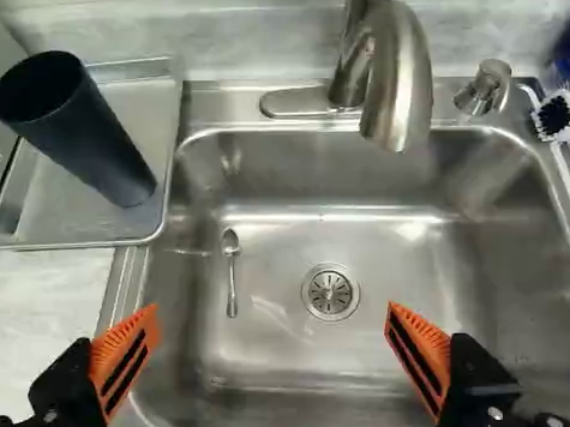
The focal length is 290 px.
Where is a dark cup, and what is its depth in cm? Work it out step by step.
Location: (48, 100)
Edge pixels: (56, 162), (104, 99)
Span in the image = √((104 - 56)² + (162 - 99)²) = 79 px
Physical span ≈ 7.8 cm
Depth = focal length × physical span / span in the image = 290 × 7.8 / 79 = 28.6 cm
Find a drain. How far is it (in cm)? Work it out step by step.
Location: (328, 292)
Edge pixels: (311, 270), (348, 315)
Span in the image = √((348 - 311)² + (315 - 270)²) = 58 px
Physical span ≈ 10.8 cm
Depth = focal length × physical span / span in the image = 290 × 10.8 / 58 = 54.0 cm
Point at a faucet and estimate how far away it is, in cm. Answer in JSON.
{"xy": [382, 77], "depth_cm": 20.3}
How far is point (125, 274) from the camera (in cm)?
38.1
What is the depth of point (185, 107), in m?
0.47
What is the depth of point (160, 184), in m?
0.41
